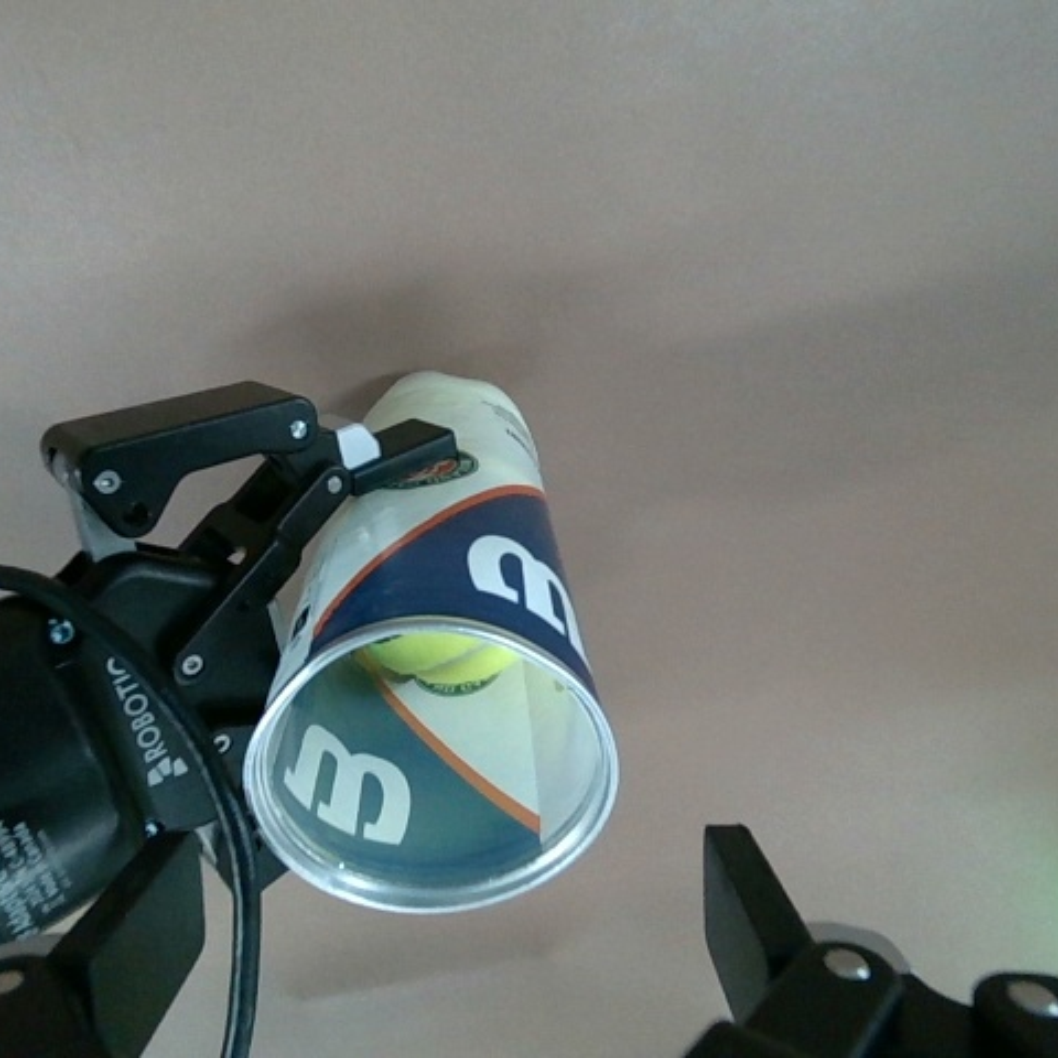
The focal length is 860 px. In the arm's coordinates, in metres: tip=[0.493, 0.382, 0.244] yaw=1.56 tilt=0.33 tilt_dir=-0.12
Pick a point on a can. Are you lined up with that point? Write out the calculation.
Can: pixel (439, 728)
Where the gripper would land: (476, 634)
Gap right in the image ≈ -0.010 m
Gap up in the image ≈ -0.022 m
Image right, in the arm's axes = (cos(yaw), sin(yaw)) = (cos(1.56), sin(1.56)) = (0.011, 1.000)
Image up, in the arm's axes = (-sin(yaw), cos(yaw)) = (-1.000, 0.011)
Move = gap right · image right + gap up · image up = -0.010 · (0.011, 1.000) + (-0.022) · (-1.000, 0.011) = (0.022, -0.010) m
Target = tip + move = (0.493, 0.382) + (0.022, -0.010) = (0.515, 0.372) m
Distance to move = √(0.022² + (-0.010)²) = 0.024 m
Lined up (within 0.02 m)? 0.024 ≥ 0.02, so no
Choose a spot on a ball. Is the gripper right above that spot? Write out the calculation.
Ball: pixel (435, 657)
Where the gripper would land: (476, 634)
Gap right in the image ≈ -0.012 m
Gap up in the image ≈ -0.008 m
Image right, in the arm's axes = (cos(yaw), sin(yaw)) = (cos(1.56), sin(1.56)) = (0.011, 1.000)
Image up, in the arm's axes = (-sin(yaw), cos(yaw)) = (-1.000, 0.011)
Move = gap right · image right + gap up · image up = -0.012 · (0.011, 1.000) + (-0.008) · (-1.000, 0.011) = (0.008, -0.012) m
Target = tip + move = (0.493, 0.382) + (0.008, -0.012) = (0.501, 0.370) m
Distance to move = √(0.008² + (-0.012)²) = 0.014 m
Lined up (within 0.02 m)? 0.014 < 0.02, so yes
